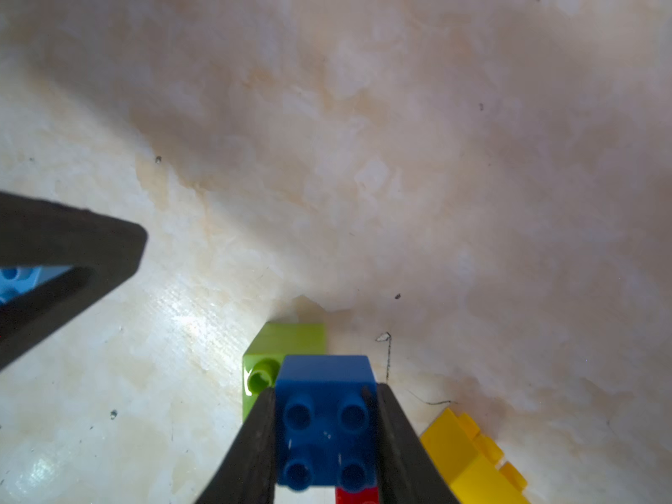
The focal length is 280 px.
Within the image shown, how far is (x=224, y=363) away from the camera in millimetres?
146

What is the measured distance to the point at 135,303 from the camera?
0.14 meters

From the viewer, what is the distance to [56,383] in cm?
14.4

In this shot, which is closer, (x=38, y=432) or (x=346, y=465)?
(x=346, y=465)

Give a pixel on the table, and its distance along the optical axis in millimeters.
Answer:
(456, 174), 145 millimeters

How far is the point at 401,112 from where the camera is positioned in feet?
0.47

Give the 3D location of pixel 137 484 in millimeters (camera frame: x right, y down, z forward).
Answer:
(-104, 113, 147)

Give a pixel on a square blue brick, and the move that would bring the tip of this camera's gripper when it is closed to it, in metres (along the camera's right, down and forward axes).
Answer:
(323, 435), offset (-0.001, 0.004, -0.009)

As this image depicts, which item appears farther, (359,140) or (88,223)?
(359,140)

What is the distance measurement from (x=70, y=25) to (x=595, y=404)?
0.33 meters

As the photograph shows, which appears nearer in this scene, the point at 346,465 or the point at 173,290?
the point at 346,465

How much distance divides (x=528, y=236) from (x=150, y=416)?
0.21m

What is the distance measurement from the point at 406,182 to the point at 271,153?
0.231 ft

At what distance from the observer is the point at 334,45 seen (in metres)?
0.14

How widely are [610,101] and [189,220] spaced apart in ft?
0.73

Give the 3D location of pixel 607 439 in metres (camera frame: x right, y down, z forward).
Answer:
(0.139, 0.090, 0.153)

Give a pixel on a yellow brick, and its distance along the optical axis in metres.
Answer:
[466, 458], 0.122 metres

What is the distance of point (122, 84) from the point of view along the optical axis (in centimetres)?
13.8

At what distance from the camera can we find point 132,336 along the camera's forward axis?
5.66 inches

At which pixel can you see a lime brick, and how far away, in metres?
(282, 345), 0.119 metres

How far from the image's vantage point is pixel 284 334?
0.429 ft

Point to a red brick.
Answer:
(355,500)
